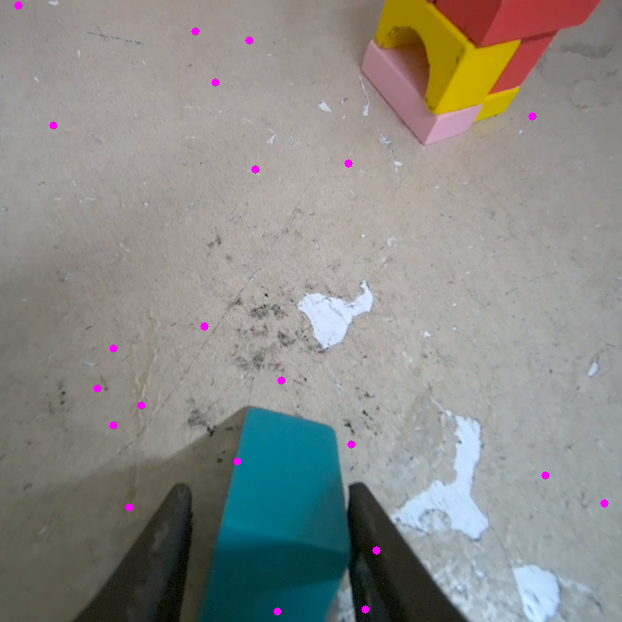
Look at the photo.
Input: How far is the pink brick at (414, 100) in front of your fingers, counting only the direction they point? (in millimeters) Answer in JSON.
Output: {"answer_mm": 132}
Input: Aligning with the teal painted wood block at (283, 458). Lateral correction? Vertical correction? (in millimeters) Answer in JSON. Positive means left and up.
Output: {"left_mm": -5, "up_mm": 10}
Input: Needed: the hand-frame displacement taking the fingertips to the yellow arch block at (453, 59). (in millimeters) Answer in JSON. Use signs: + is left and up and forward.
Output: {"left_mm": -78, "up_mm": 109, "forward_mm": 110}
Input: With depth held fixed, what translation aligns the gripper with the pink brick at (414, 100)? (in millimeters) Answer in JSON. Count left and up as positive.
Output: {"left_mm": -73, "up_mm": 96}
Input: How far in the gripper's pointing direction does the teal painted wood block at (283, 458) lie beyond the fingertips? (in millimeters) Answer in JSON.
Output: {"answer_mm": 7}
